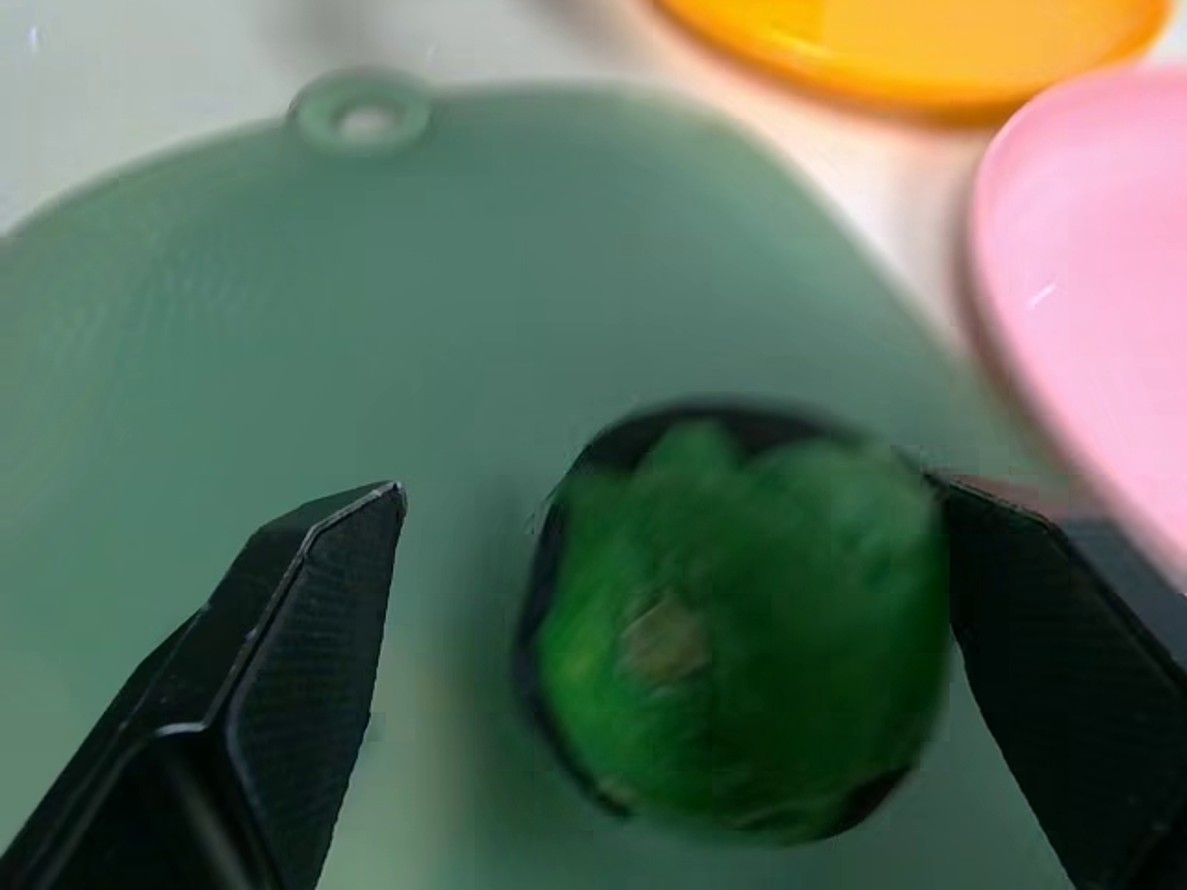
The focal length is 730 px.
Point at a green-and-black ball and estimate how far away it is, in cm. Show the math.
Position in the image: (731, 622)
Opposite edges: (545, 604), (949, 662)
Span in the image = √((949 − 545)² + (662 − 604)²) = 408 px
Real span ≈ 5.0 cm
Depth = focal length × real span / span in the image = 730 × 5.0 / 408 = 8.9 cm
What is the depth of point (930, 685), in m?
0.086
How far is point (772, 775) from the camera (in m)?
0.083
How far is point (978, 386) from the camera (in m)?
0.171
